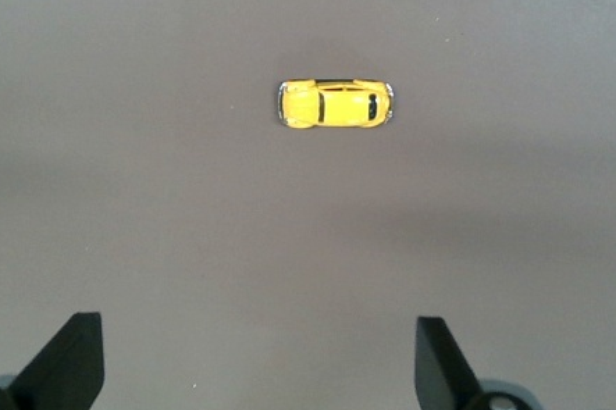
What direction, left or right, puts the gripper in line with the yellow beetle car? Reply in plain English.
My answer: right.

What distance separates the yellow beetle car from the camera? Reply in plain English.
It's roughly 511 mm from the lens.

